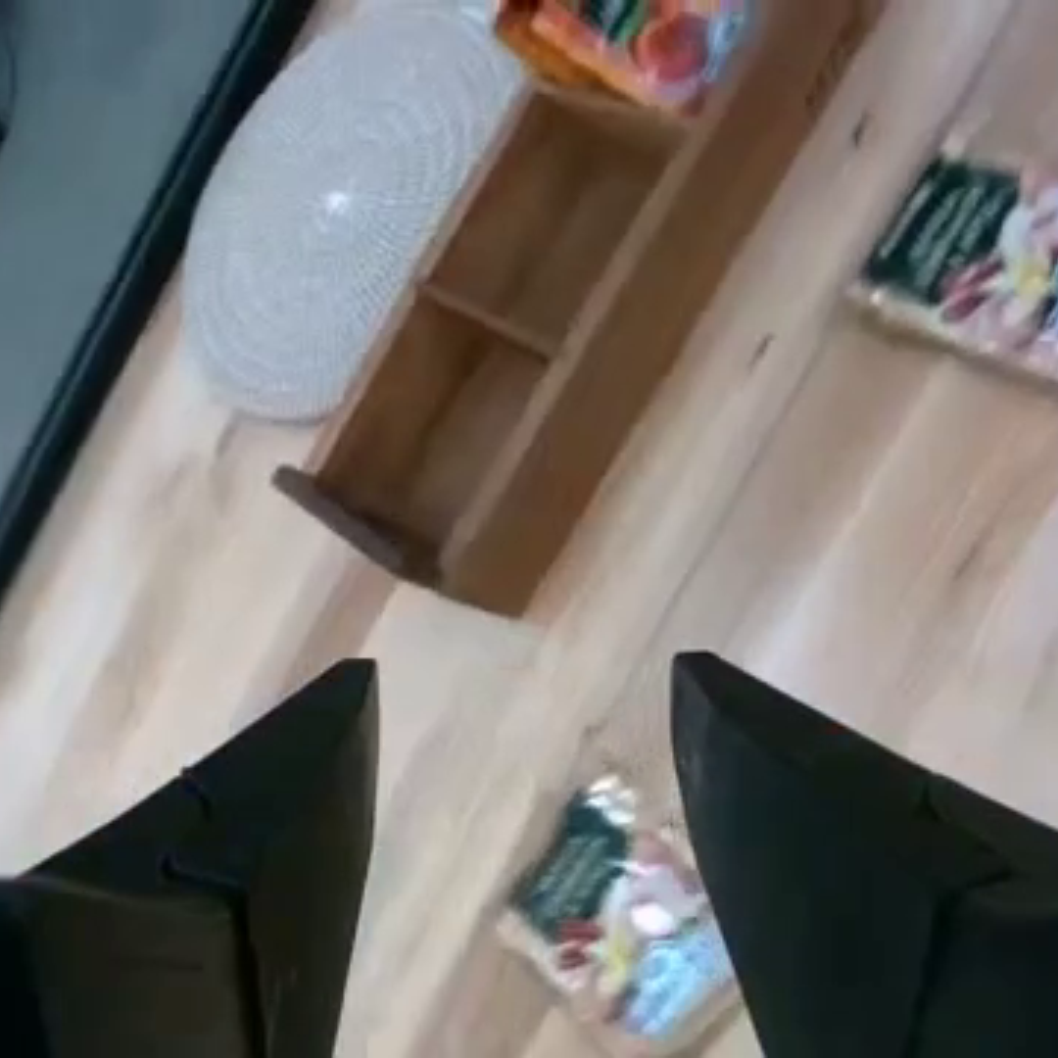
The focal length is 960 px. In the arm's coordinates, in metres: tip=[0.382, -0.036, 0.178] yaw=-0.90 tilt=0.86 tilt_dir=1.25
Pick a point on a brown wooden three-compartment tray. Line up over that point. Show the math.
Brown wooden three-compartment tray: at (401, 483)
Where the gripper would land: (851, 800)
Error right in the picture ~ -0.141 m
Error up in the picture ~ 0.120 m
Picture right, in the arm's axes = (cos(yaw), sin(yaw)) = (cos(-0.90), sin(-0.90)) = (0.622, -0.783)
Picture up, in the arm's axes = (-sin(yaw), cos(yaw)) = (0.783, 0.622)
Move = error right * picture right + error up * picture up = -0.141 * (0.622, -0.783) + 0.120 * (0.783, 0.622) = (0.006, 0.185) m
New position = tip + move = (0.382, -0.036) + (0.006, 0.185) = (0.388, 0.149) m
Distance to move = sqrt(0.006**2 + 0.185**2) = 0.185 m
Already lined up (within 0.02 m)? 0.185 >= 0.02, so no
